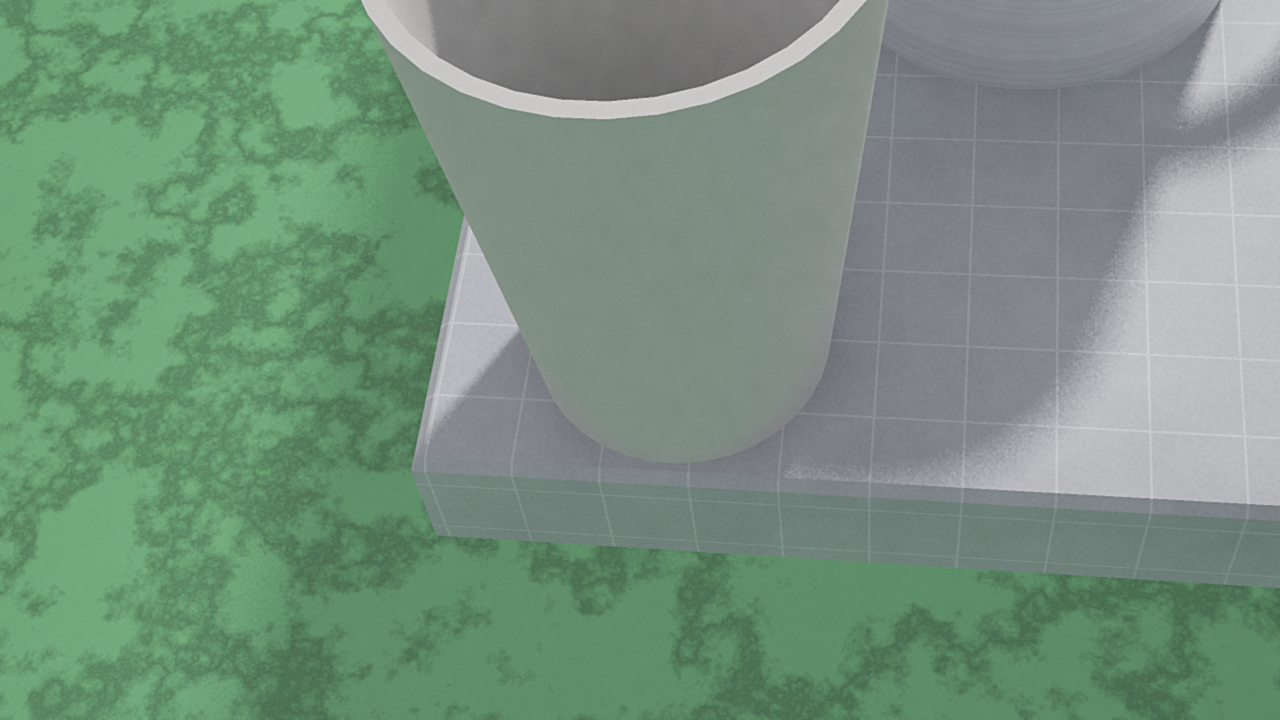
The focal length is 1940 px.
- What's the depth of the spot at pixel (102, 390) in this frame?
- Around 130.9 cm
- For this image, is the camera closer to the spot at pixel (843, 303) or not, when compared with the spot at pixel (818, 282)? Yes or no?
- No
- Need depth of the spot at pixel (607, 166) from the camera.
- Around 26.6 cm
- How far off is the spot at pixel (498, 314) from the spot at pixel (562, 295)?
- Around 7.4 cm
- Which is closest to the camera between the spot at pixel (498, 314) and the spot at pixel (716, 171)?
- The spot at pixel (716, 171)
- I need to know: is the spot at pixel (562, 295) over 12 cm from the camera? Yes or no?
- Yes
